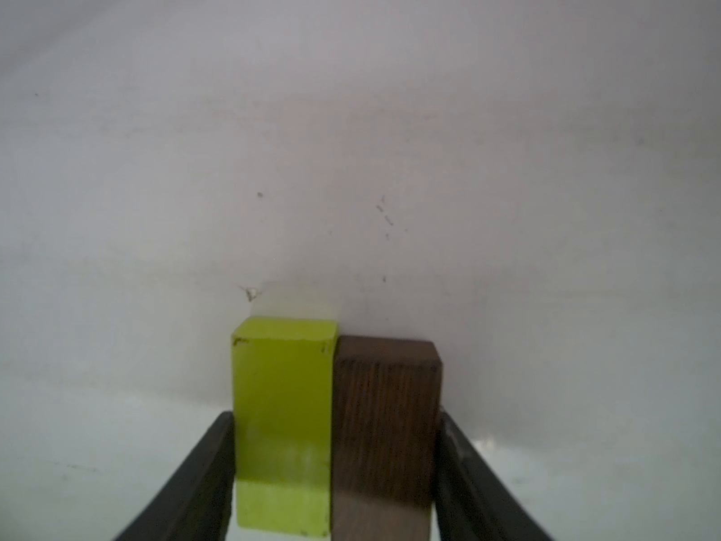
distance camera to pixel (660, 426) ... 0.10 m
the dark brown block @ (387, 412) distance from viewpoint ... 0.09 m
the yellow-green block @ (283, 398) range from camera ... 0.09 m
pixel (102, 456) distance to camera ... 0.11 m
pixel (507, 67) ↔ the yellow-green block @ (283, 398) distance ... 0.11 m
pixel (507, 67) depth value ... 0.08 m
